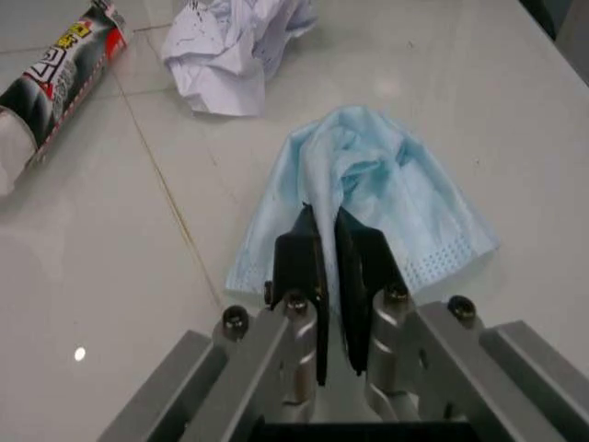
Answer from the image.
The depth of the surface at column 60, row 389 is 11 centimetres.
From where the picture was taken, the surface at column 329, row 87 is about 22 centimetres away.
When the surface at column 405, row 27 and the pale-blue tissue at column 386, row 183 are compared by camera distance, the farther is the surface at column 405, row 27.
